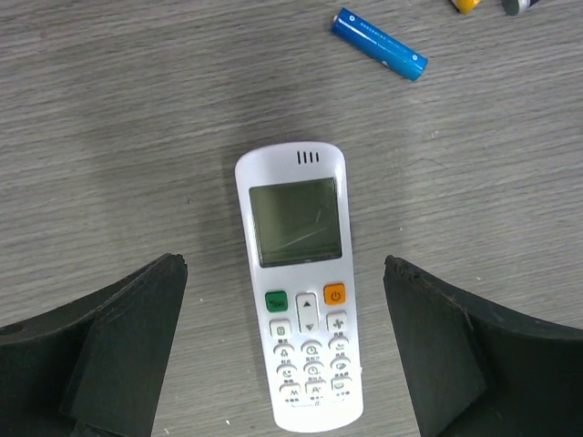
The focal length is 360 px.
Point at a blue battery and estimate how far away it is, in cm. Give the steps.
Pixel: (349, 26)
Opposite edges: (334, 17), (421, 72)
Span in the image = √((421 − 334)² + (72 − 17)²) = 103 px
True span ≈ 4.3 cm
Distance from the camera = focal length × true span / span in the image = 360 × 4.3 / 103 = 15.0 cm
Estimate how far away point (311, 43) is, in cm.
15.2
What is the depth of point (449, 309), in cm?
9.0
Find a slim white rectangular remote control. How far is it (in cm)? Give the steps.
Pixel: (290, 182)
Opposite edges: (254, 294), (353, 280)
Span in the image = √((353 − 254)² + (294 − 280)²) = 100 px
True span ≈ 4.5 cm
Distance from the camera = focal length × true span / span in the image = 360 × 4.5 / 100 = 16.2 cm
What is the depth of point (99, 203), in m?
0.16
